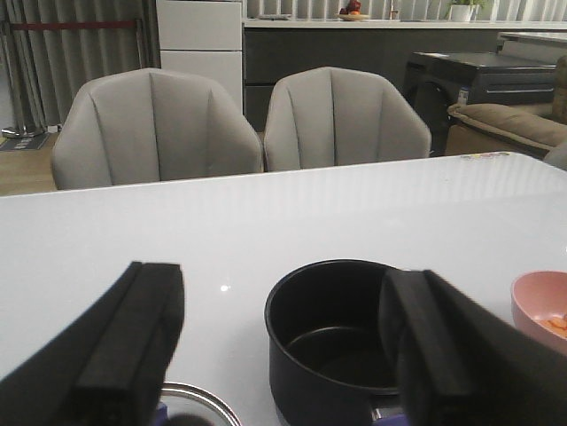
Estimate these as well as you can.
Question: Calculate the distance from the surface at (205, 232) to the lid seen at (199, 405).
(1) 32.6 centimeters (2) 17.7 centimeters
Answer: (1) 32.6 centimeters

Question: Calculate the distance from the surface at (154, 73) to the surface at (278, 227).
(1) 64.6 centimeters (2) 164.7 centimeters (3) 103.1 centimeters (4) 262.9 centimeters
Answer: (1) 64.6 centimeters

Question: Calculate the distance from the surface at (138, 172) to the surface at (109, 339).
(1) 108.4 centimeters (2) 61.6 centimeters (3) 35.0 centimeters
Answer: (1) 108.4 centimeters

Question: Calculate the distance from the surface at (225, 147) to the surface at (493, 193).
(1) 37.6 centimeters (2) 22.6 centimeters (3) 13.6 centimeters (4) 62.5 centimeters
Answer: (4) 62.5 centimeters

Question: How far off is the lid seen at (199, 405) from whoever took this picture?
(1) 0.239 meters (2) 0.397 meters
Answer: (2) 0.397 meters

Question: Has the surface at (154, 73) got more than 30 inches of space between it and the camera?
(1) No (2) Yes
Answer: (2) Yes

